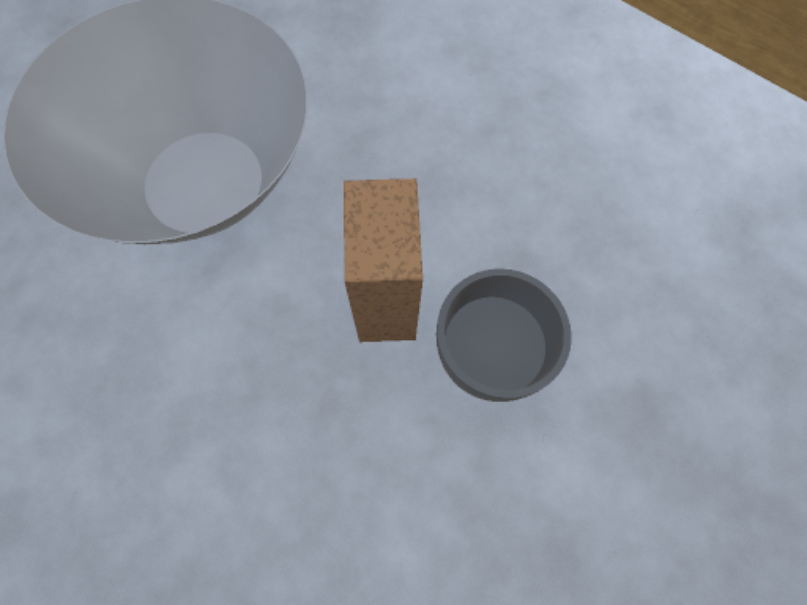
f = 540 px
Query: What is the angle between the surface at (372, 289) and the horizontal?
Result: 90 deg
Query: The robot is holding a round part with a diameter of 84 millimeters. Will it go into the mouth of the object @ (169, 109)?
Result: yes
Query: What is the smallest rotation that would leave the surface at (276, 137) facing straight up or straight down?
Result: 58 deg
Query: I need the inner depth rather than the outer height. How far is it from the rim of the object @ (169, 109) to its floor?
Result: 84 millimeters
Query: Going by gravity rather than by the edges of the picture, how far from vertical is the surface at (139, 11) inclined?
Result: 22 deg
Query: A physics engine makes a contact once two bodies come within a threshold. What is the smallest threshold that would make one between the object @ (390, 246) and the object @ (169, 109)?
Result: 44 millimeters
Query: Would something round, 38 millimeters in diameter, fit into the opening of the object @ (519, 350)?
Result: yes
